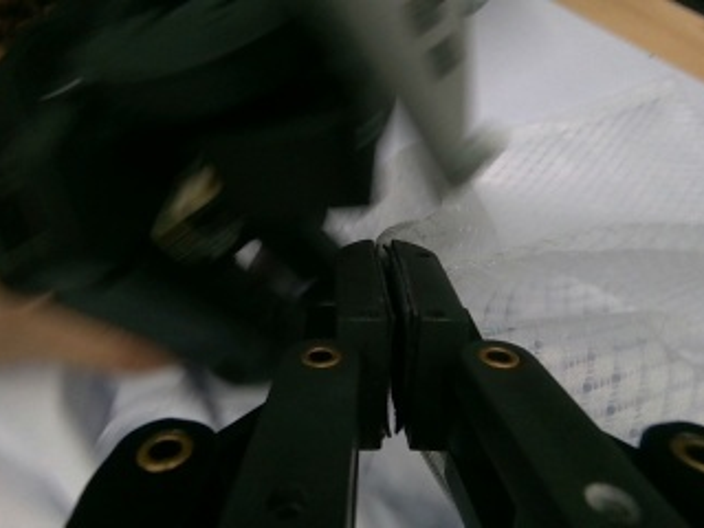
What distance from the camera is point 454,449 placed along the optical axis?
0.089m

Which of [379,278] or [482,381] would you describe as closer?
[482,381]

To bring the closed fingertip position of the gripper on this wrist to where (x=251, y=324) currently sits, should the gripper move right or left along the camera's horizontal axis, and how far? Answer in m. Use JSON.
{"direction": "left", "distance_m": 0.027}

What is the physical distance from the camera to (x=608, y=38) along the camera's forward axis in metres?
0.330

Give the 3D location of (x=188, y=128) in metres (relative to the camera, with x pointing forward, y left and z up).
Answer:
(0.076, 0.026, 0.022)

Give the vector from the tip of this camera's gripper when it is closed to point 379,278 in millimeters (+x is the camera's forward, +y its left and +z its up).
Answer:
(-3, 0, 3)

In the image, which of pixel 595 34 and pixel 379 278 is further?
pixel 595 34

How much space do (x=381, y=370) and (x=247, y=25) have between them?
64 mm

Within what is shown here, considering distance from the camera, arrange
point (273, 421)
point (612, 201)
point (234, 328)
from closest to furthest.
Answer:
1. point (273, 421)
2. point (234, 328)
3. point (612, 201)

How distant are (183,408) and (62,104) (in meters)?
0.166

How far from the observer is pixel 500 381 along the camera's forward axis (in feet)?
0.252

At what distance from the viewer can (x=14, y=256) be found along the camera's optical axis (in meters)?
0.071

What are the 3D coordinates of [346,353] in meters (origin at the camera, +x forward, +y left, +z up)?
(0.084, 0.001, -0.016)

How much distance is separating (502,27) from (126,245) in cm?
33.4

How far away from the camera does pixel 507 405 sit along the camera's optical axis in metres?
0.071

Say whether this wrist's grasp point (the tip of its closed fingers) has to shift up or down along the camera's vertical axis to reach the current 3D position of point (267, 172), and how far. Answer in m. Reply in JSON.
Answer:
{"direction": "up", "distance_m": 0.022}

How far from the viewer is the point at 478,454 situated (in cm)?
8.2

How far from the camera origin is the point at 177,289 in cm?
8.5

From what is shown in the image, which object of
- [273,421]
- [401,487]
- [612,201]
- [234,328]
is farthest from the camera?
[612,201]

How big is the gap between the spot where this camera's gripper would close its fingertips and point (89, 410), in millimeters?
169

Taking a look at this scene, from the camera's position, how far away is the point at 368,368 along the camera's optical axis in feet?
0.305

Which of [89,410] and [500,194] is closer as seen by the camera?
[89,410]

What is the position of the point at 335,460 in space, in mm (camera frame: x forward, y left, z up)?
(61, 2, -25)

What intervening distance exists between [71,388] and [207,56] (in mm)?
202

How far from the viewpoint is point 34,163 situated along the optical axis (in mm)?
66
